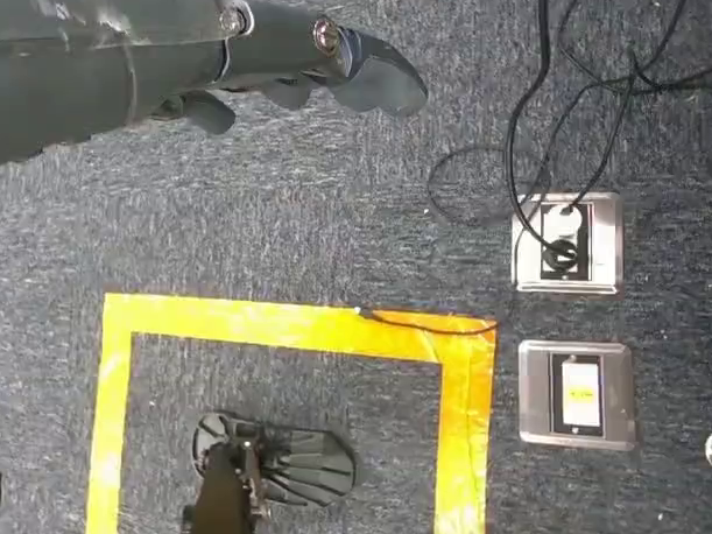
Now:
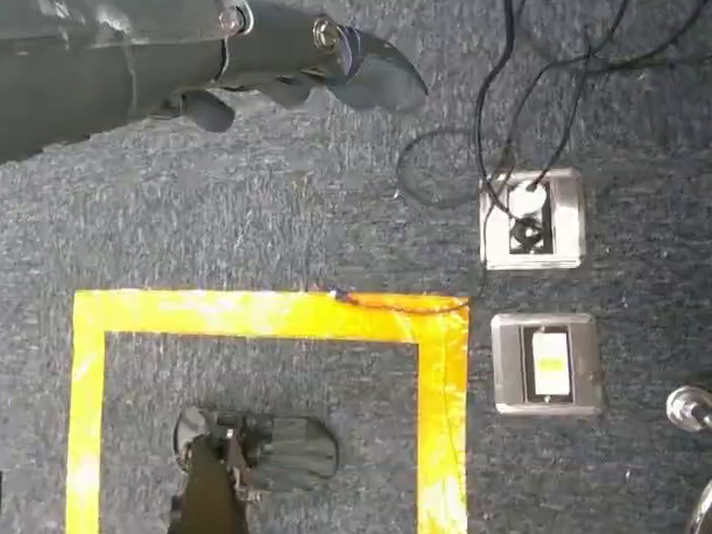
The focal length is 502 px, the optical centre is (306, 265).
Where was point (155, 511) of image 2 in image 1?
[172, 512]
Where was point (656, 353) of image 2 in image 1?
[696, 391]
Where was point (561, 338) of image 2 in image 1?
[592, 368]
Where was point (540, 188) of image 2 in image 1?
[576, 210]
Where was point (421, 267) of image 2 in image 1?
[448, 286]
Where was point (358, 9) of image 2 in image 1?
[395, 21]
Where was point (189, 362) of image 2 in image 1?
[212, 368]
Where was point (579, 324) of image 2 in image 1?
[613, 355]
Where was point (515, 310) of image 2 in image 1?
[545, 336]
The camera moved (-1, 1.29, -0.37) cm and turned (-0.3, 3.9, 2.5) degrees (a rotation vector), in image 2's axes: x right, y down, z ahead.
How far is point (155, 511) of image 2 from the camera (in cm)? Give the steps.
Match in image 1: (172, 512)
Lens distortion: small
Without the rotation = (172, 512) rotated by (0.3, -3.9, -2.5) degrees = (146, 520)
Disparity in x = 146 - 155 = -9 px, too small to triangulate
Depth by eye ~ 70.3 cm
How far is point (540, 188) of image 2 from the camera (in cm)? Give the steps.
Match in image 1: (576, 210)
Lens distortion: small
Without the rotation = (576, 210) rotated by (0.3, -3.9, -2.5) degrees = (531, 199)
Disparity in y = 199 - 188 = 11 px
Pixels from centre = 199 - 265 = -66 px
Depth = (focal length * move down - pixels from centre * move ahead) / disparity = (502 * 1.29 - (-66) * (-0.37)) / 11 = (647.58 - 24.42) / 11 = 623.16 / 11 = 56.7 cm
